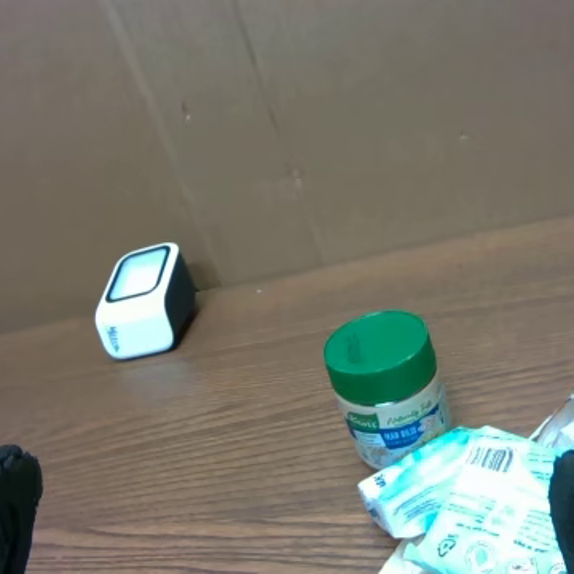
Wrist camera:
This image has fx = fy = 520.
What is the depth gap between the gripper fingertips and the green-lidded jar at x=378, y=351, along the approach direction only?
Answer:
18.4 cm
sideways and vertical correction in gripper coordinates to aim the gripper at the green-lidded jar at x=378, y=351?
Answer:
right 4.1 cm, down 8.8 cm
